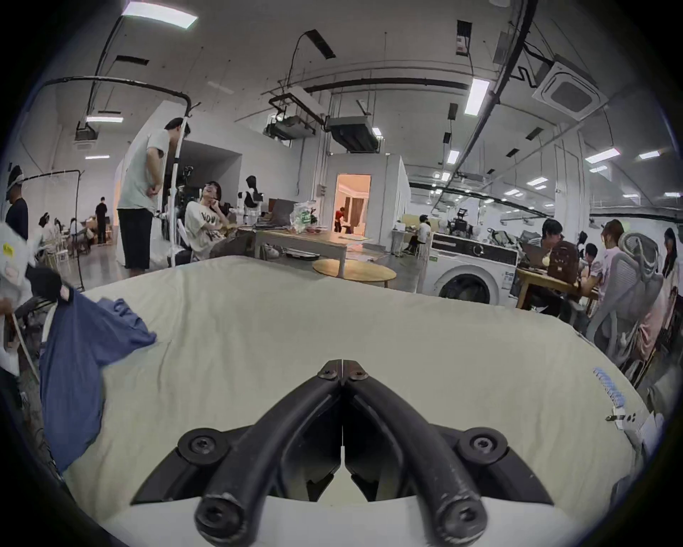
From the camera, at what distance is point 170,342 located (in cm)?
31.5

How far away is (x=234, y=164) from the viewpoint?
4076mm

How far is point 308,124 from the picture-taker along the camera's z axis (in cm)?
467.9

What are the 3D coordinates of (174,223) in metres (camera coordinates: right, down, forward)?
(-2.333, -0.709, 2.142)

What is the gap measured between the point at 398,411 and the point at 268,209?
5568 millimetres

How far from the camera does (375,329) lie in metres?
0.527

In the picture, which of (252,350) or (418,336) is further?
(418,336)

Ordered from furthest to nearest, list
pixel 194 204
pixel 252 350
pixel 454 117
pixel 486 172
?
pixel 486 172 > pixel 454 117 > pixel 194 204 > pixel 252 350

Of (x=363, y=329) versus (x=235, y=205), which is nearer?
(x=363, y=329)

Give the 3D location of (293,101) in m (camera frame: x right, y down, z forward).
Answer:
(-1.068, -3.860, 3.369)

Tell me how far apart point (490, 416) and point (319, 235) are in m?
1.144

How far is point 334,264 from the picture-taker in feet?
6.242

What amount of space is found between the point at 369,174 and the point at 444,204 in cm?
309.5

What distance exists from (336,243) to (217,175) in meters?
5.287

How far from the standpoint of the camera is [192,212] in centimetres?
144.5

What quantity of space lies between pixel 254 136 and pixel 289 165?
1505mm

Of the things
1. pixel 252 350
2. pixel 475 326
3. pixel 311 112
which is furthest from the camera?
pixel 311 112

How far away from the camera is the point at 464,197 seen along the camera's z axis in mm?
6184

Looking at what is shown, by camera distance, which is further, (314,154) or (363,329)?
(314,154)

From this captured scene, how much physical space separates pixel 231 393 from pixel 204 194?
2.000 metres

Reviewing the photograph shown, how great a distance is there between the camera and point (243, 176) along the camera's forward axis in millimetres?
4161

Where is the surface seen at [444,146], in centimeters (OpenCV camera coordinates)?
(380.8, -469.7, 591.2)

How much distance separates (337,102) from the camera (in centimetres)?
480.2
